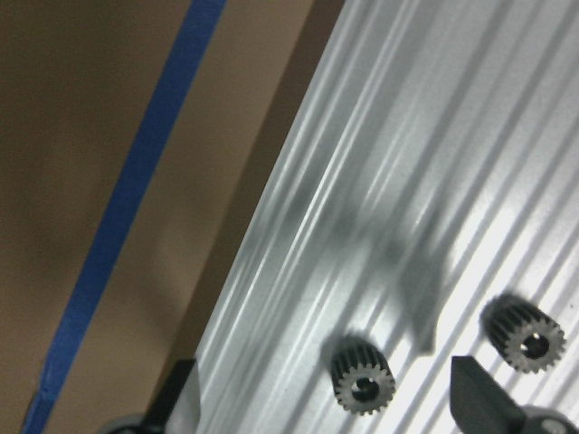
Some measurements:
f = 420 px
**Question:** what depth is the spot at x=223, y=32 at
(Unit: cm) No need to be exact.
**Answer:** 14 centimeters

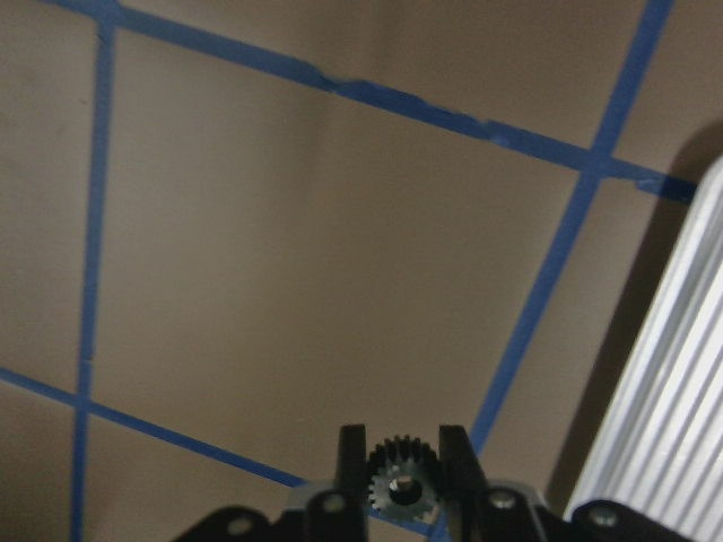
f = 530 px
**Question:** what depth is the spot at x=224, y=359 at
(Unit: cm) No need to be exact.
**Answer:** 31 centimeters

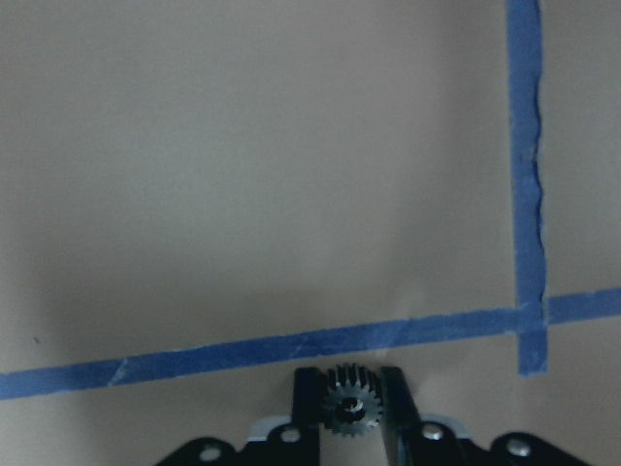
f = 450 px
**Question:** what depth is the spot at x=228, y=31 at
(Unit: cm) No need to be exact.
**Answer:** 13 centimeters

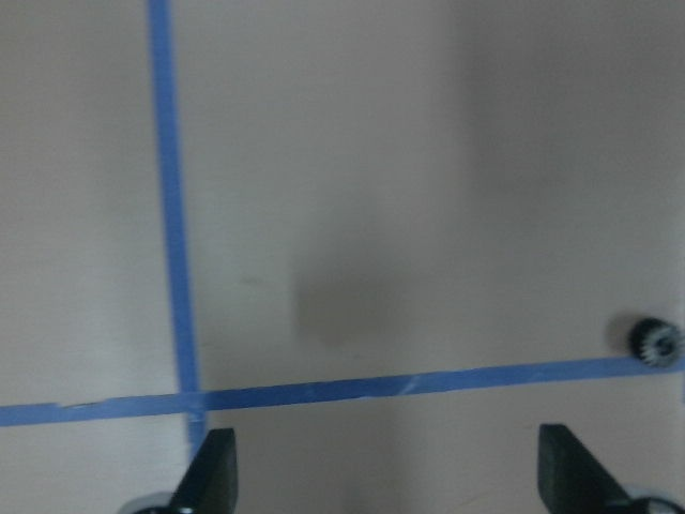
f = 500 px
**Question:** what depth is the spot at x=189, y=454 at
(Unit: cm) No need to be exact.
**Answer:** 24 centimeters

